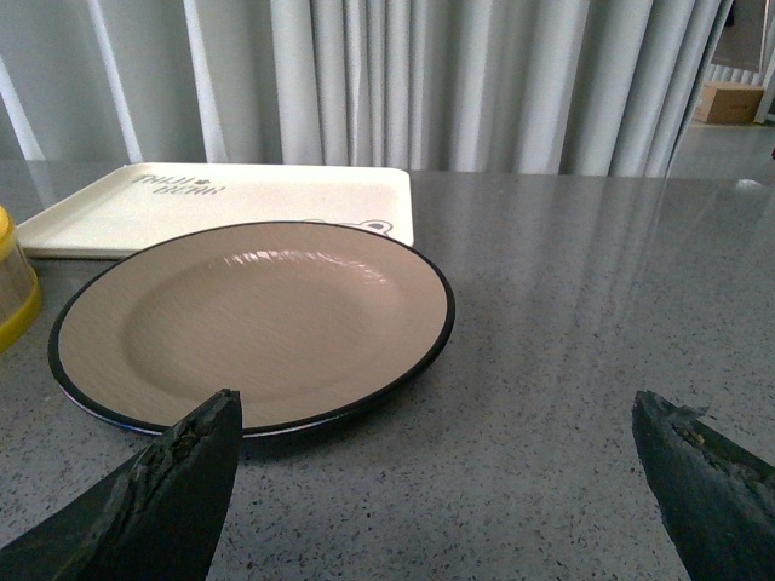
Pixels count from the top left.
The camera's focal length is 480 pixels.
Laying a cloth over one half of the frame, right or left, which half leaves the part of the yellow-rimmed wooden steamer basket at (19, 291) covered?

left

In which direction, left or right, would the yellow-rimmed wooden steamer basket at (19, 291) travel across the frame if it were taken away from the middle?

left

